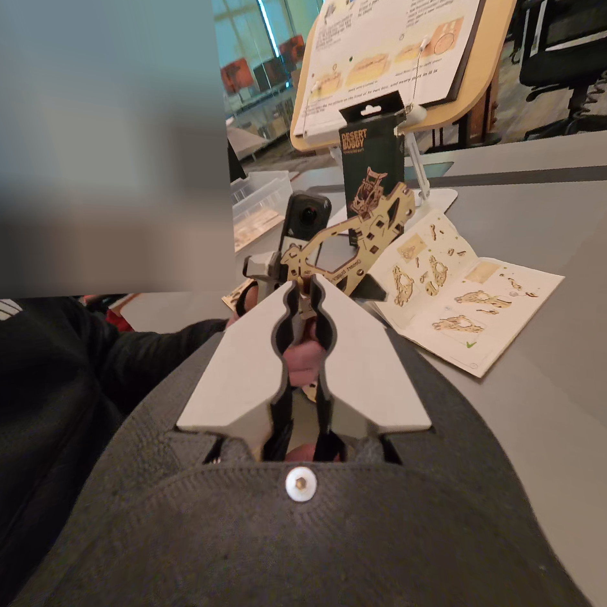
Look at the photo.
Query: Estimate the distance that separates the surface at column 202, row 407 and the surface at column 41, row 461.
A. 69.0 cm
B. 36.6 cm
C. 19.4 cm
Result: C
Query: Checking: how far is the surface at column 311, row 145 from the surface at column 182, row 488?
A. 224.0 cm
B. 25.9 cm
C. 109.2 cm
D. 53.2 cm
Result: D
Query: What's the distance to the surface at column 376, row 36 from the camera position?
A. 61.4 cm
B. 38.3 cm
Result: B
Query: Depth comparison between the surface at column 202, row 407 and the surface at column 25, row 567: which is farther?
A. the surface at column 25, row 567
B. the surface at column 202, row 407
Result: A
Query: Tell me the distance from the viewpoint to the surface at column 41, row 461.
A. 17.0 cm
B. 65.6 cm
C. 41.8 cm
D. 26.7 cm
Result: A
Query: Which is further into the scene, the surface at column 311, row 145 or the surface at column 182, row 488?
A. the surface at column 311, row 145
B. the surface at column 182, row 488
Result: A
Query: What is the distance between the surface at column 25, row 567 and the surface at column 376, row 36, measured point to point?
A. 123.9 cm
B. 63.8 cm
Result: B
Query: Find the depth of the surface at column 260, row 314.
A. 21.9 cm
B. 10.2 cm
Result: B
